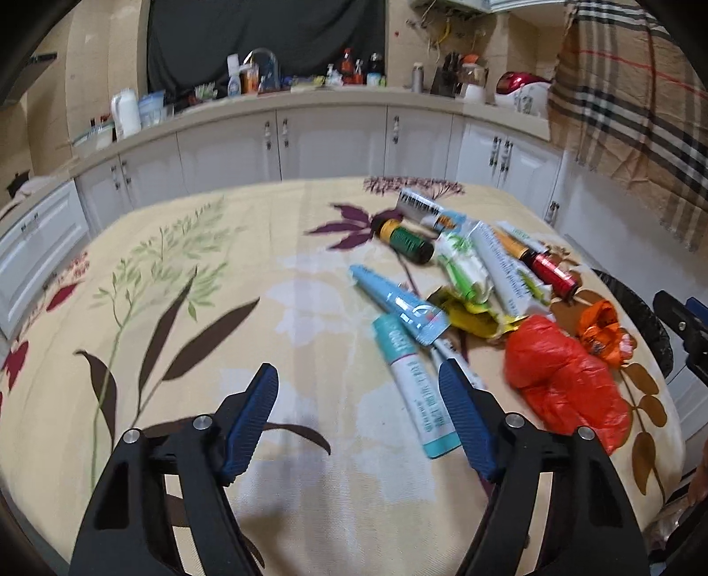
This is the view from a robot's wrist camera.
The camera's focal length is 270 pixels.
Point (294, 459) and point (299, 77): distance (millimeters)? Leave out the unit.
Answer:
1710
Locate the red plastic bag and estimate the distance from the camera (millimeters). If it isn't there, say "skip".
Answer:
(566, 381), 107 mm
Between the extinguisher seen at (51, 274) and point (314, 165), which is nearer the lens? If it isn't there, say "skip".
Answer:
skip
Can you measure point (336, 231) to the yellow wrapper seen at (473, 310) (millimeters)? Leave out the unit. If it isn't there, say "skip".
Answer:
173
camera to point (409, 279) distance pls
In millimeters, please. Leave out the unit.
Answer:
221
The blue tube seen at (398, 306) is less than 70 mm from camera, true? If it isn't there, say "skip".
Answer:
No.
